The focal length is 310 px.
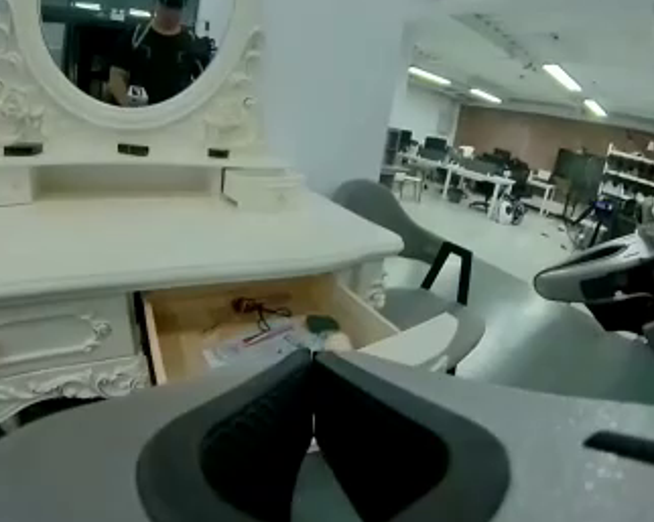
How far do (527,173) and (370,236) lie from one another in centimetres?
661.7

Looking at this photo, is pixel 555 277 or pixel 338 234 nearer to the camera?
pixel 555 277

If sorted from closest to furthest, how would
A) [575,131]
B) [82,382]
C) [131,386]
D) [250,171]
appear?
[82,382] → [131,386] → [250,171] → [575,131]

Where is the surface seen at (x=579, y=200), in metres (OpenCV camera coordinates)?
(5.139, -1.024, 5.194)

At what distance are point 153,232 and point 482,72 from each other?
232.85 inches

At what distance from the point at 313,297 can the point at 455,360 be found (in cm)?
45.3

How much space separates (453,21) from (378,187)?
3.277m

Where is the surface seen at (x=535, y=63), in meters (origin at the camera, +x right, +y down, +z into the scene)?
(3.234, -2.824, 3.550)

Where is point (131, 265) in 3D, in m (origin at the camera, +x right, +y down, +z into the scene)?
(-0.254, 0.013, 0.358)

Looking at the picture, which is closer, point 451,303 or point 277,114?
point 277,114

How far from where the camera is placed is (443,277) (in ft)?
3.893

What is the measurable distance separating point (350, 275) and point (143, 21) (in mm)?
737

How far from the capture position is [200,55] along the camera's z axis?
23.41 inches

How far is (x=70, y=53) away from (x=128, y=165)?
0.309 metres

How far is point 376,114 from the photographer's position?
961 mm

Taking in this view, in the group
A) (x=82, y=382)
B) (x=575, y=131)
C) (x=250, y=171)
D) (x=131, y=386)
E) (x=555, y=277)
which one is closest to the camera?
(x=555, y=277)

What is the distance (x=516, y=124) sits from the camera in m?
5.383

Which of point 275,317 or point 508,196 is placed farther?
point 508,196

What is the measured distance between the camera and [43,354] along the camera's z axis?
32.4cm

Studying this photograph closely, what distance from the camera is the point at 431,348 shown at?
37.1 cm

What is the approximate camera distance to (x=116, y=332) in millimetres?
381

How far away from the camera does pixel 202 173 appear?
0.644 meters

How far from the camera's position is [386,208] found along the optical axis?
1063 millimetres
